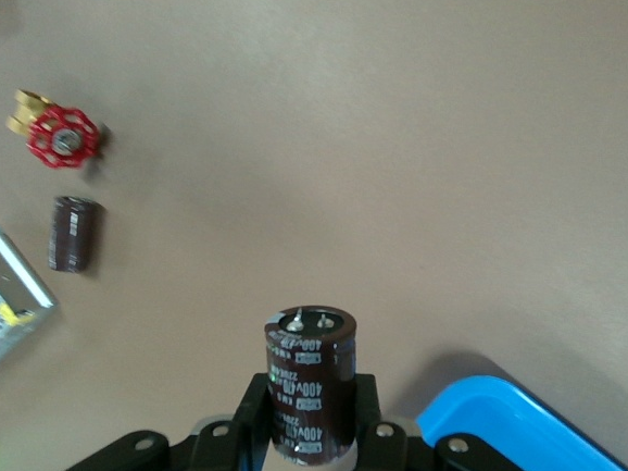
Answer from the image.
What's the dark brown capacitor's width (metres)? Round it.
0.03
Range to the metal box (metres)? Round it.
0.36
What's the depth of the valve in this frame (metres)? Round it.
0.33
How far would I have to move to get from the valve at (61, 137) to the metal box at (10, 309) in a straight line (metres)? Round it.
0.15
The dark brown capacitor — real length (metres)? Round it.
0.05
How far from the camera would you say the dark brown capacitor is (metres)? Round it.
0.13
